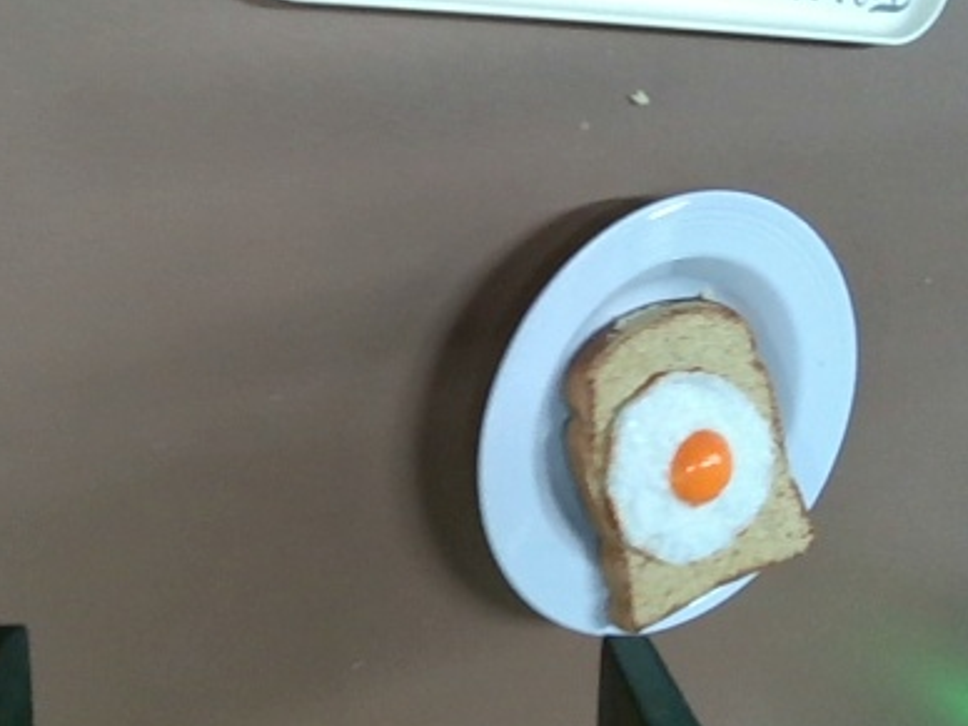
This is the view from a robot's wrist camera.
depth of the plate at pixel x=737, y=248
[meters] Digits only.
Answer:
0.441
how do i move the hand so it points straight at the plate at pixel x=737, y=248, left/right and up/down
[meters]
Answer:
0.174 to the right; 0.071 up
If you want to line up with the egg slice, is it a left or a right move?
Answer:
right
